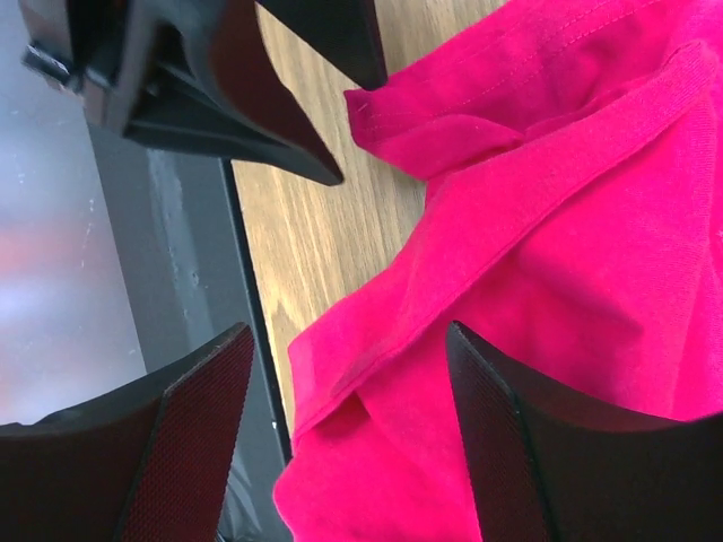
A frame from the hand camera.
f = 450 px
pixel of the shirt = x=565, y=226
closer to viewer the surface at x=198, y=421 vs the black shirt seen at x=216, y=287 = Not visible
